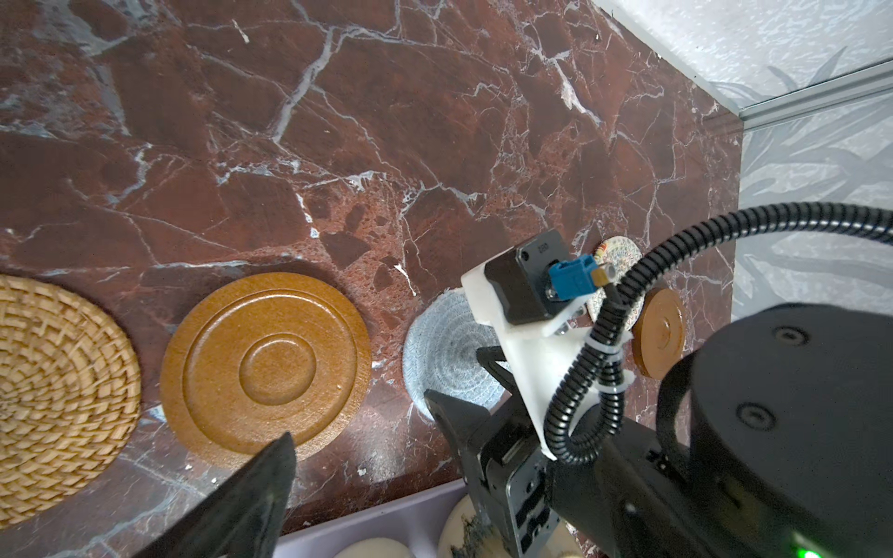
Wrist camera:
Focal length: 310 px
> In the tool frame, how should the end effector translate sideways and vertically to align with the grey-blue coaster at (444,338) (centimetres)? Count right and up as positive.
(0.2, -6.3)
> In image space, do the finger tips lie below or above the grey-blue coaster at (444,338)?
below
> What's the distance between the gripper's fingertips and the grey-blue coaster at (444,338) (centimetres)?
15.3
